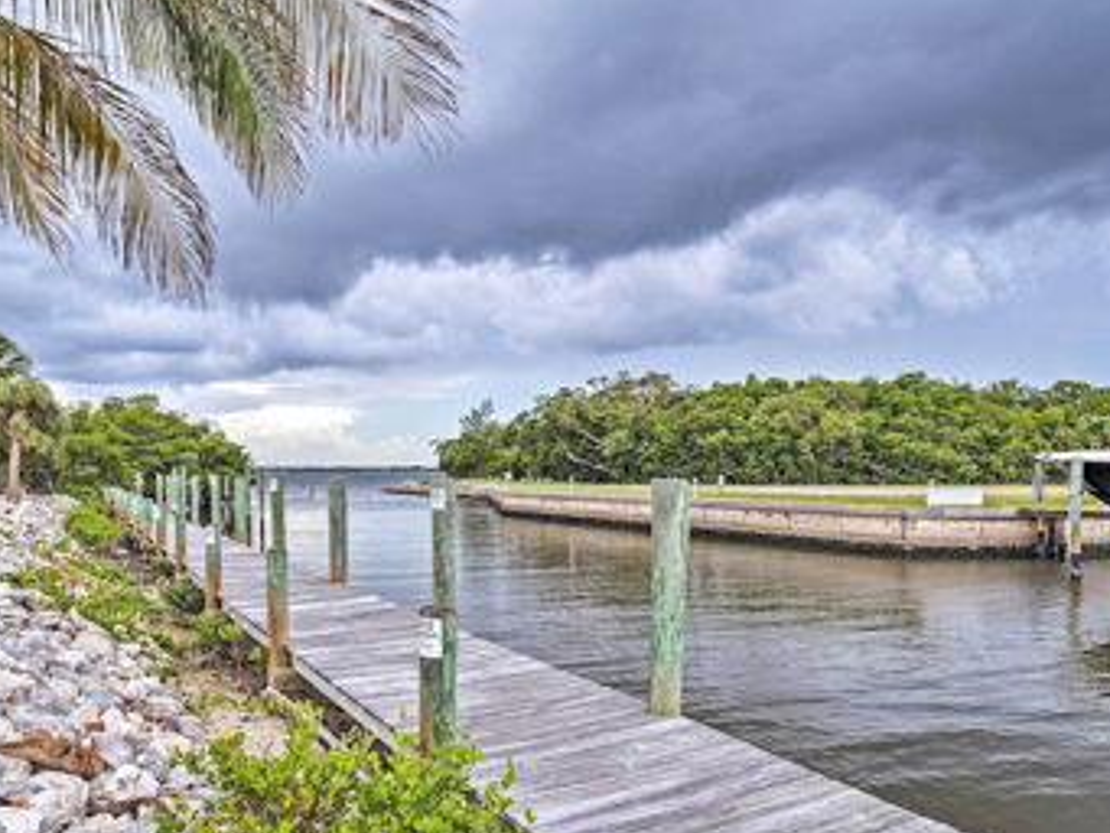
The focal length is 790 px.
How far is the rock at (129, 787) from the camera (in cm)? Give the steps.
Edge pixels: (91, 798), (158, 780)
Real size ≈ 37.6 cm
Size in pixels = √((158 − 91)² + (798 − 780)²) = 69 px
Distance = focal length × real size ÷ size in pixels = 790 × 37.6 ÷ 69 = 430.5 cm
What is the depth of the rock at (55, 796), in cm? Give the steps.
Edge pixels: (29, 799), (88, 799)
Real size ≈ 29.3 cm
Size in pixels = 88 − 29 = 59 px
Distance = focal length × real size ÷ size in pixels = 790 × 29.3 ÷ 59 = 392.3 cm
